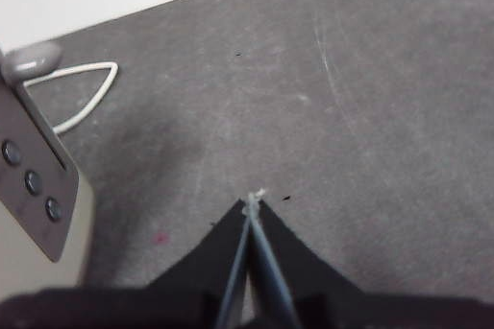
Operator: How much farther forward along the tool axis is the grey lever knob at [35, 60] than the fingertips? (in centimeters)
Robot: 10.9 centimeters
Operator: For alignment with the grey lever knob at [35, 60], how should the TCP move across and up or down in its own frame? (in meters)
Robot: 0.116 meters to the left; 0.021 meters up
